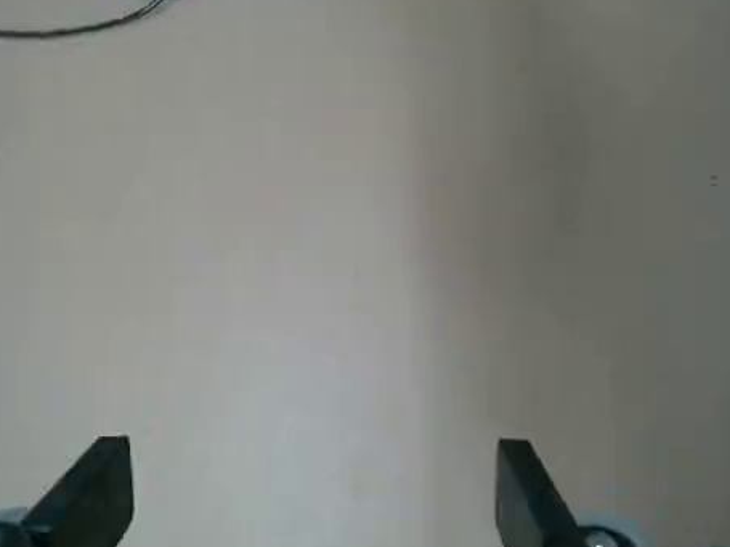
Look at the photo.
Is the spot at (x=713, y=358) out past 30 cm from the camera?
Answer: Yep.
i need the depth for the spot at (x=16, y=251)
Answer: ~54.3 cm.
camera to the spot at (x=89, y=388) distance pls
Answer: ~53.7 cm.
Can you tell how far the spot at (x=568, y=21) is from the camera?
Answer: ~51.3 cm.
